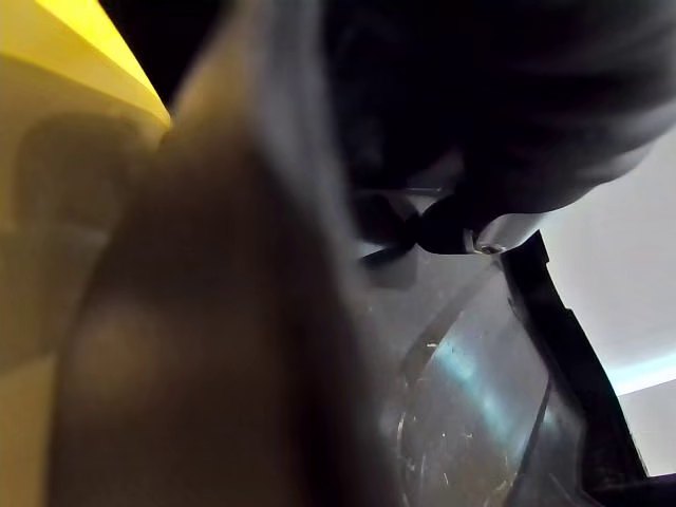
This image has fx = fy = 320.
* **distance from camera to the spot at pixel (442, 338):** 0.09 metres.
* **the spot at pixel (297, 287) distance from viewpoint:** 0.05 metres.
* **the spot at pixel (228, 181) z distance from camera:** 0.05 metres.
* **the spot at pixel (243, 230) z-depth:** 0.05 metres.
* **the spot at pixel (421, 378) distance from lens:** 0.08 metres.
